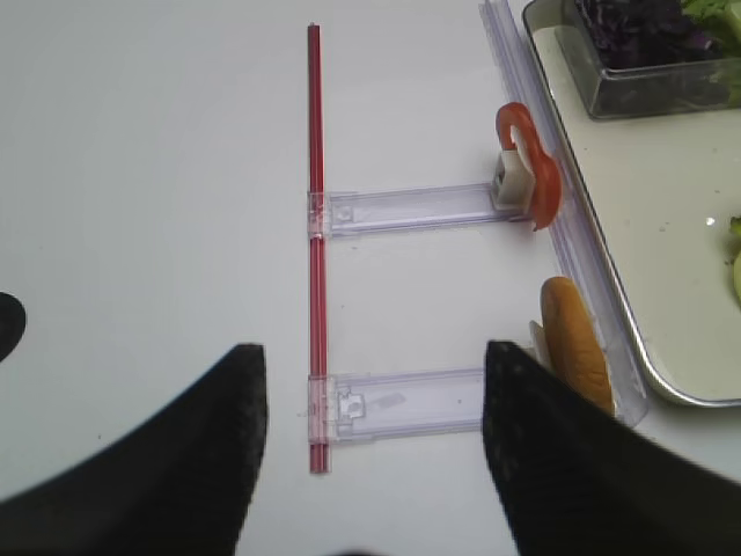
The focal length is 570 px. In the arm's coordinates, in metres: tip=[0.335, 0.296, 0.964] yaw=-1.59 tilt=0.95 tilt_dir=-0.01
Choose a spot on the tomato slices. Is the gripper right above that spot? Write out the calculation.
Tomato slices: pixel (547, 195)
Going straight down, the gripper lands at: (380, 525)
Offset right in the picture: about 0.106 m
Offset up in the picture: about 0.175 m
Picture right, in the arm's axes = (cos(yaw), sin(yaw)) = (cos(-1.59), sin(-1.59)) = (-0.019, -1.000)
Picture up, in the arm's axes = (-sin(yaw), cos(yaw)) = (1.000, -0.019)
Move = offset right * picture right + offset up * picture up = 0.106 * (-0.019, -1.000) + 0.175 * (1.000, -0.019) = (0.173, -0.109) m
Goal = tip + move = (0.335, 0.296) + (0.173, -0.109) = (0.508, 0.187) m
Length of the move = sqrt(0.173^2 + (-0.109)^2) = 0.204 m
Lined up (within 0.02 m)? 0.204 >= 0.02, so no
